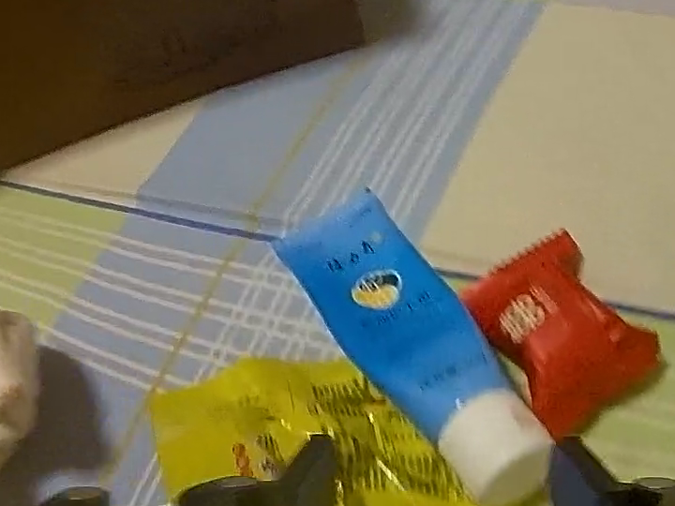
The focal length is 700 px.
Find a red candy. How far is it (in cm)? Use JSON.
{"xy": [576, 349], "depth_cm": 20.8}
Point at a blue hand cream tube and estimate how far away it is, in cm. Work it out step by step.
Pixel: (394, 315)
Opposite edges: (380, 388), (469, 315)
Size in the image = √((469 − 380)² + (388 − 315)²) = 115 px
Actual size ≈ 3.7 cm
Depth = focal length × actual size / size in the image = 700 × 3.7 / 115 = 22.5 cm
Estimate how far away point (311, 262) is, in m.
0.264
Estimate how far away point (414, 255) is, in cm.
25.3
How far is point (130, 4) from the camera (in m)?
0.289
